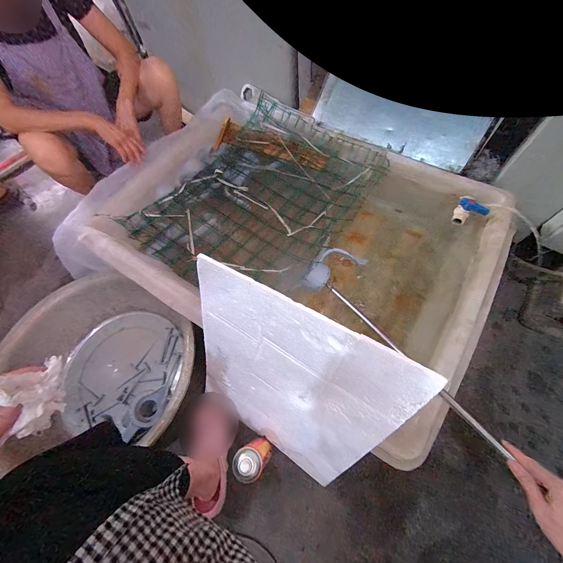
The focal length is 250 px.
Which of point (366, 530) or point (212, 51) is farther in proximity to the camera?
point (212, 51)

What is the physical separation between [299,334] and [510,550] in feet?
2.087

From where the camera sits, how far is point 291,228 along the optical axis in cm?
80.2

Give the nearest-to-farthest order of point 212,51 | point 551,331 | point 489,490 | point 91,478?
point 91,478
point 489,490
point 551,331
point 212,51

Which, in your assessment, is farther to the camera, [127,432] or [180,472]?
[127,432]

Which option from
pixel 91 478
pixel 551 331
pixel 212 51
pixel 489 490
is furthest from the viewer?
pixel 212 51

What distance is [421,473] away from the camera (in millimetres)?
667

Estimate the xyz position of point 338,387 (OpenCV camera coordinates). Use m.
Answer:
(0.096, 0.179, 0.431)

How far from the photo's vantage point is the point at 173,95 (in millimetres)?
894

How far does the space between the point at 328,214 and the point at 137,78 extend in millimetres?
747

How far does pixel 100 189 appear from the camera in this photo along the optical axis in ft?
2.610

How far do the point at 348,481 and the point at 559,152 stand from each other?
1025mm

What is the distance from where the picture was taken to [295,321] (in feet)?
1.322

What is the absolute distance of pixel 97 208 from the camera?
79.1 centimetres

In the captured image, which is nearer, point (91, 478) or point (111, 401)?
point (91, 478)

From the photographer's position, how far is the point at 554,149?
2.175 ft

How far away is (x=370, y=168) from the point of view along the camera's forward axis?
32.74 inches

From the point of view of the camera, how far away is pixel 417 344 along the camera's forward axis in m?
0.670

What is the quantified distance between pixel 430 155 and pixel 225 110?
73.5cm

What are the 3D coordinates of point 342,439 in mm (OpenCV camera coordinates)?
(122, 314, 506)

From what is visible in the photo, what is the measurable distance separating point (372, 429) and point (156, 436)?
19.03 inches

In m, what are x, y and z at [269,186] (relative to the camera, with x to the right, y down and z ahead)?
(-0.042, -0.326, 0.878)

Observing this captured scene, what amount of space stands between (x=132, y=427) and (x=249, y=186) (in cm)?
77.6
